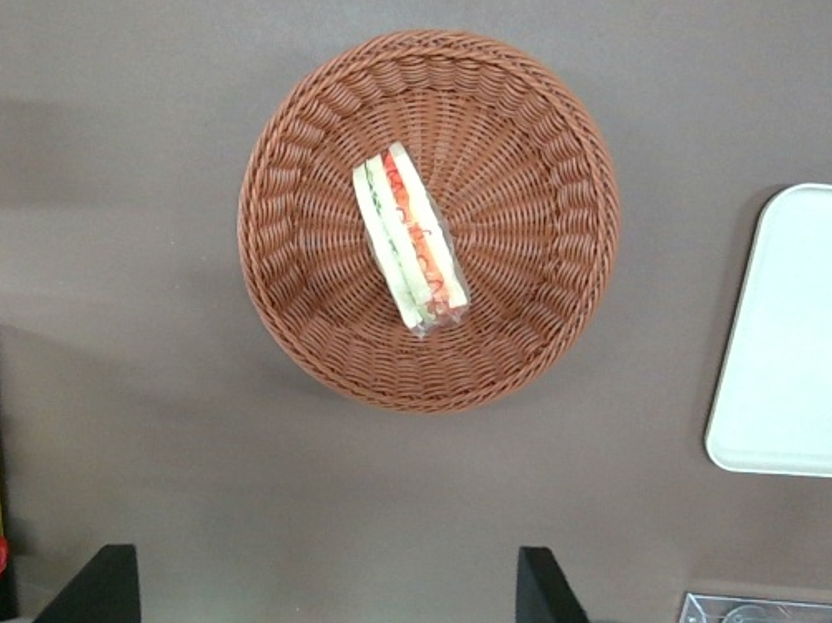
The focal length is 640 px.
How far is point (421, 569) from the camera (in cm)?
65.6
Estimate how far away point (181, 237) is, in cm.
55.4
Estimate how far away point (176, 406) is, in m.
0.604
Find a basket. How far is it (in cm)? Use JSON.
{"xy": [542, 290], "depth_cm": 54.5}
